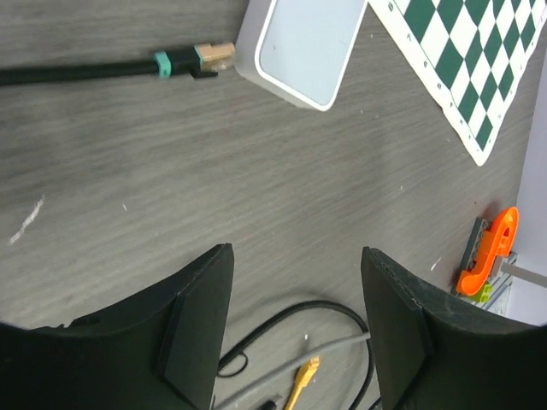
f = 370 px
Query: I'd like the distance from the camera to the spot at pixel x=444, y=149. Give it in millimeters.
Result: 406 mm
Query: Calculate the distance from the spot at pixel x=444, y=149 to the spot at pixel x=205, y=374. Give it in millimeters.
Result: 385 mm
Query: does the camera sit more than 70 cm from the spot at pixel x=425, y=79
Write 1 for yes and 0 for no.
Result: 0
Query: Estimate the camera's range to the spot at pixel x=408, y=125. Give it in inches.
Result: 13.6 in
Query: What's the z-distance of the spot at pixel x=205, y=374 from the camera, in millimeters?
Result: 107 mm
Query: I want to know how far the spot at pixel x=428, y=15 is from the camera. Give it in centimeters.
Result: 31.8 cm
